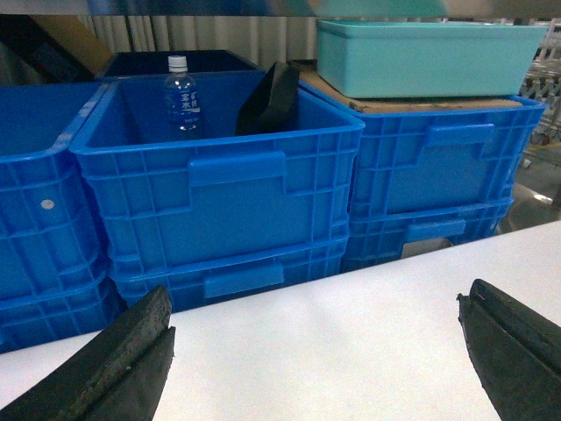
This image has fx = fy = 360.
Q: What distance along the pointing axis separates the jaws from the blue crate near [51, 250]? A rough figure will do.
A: 0.22 m
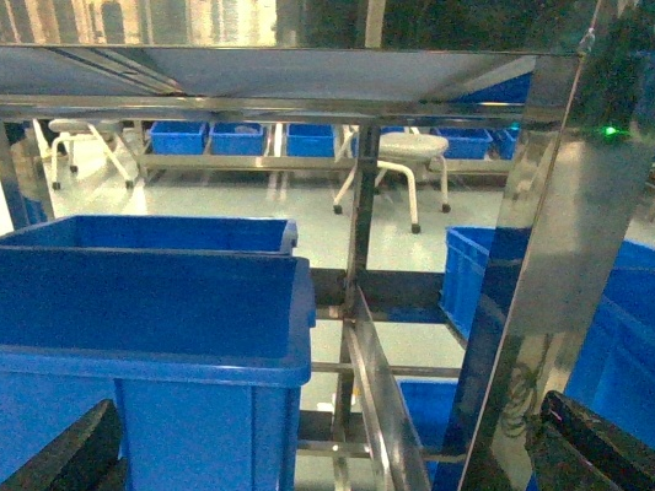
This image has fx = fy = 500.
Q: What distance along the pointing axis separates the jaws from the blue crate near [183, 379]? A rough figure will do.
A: 0.19 m
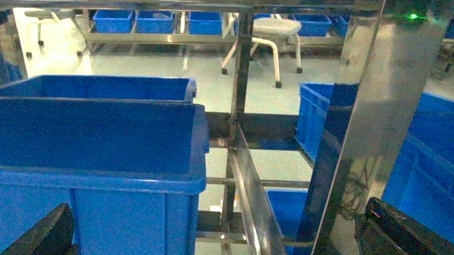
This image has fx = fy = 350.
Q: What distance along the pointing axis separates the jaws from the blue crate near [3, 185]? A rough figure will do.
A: 0.21 m
